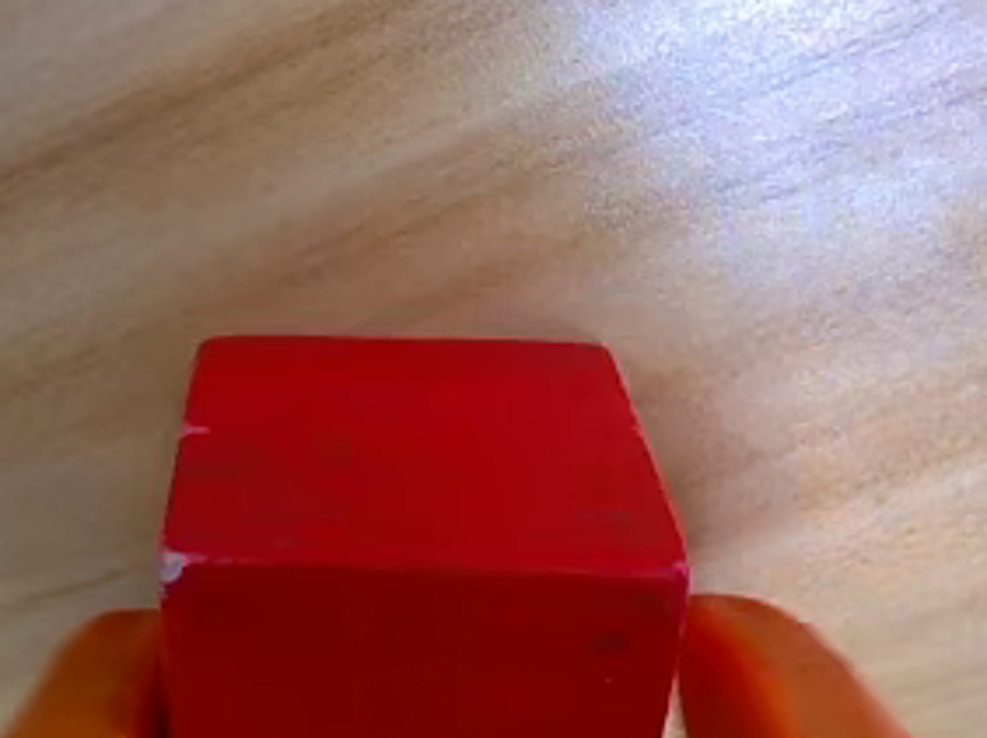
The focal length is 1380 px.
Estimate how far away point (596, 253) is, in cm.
13.0
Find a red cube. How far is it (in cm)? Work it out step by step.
Location: (425, 547)
Endpoints: (162, 629), (680, 629)
Span in the image = 680 − 162 = 518 px
Real span ≈ 3.9 cm
Depth = focal length × real span ÷ span in the image = 1380 × 3.9 ÷ 518 = 10.4 cm
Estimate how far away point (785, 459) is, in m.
0.14
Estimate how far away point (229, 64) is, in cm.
12.0
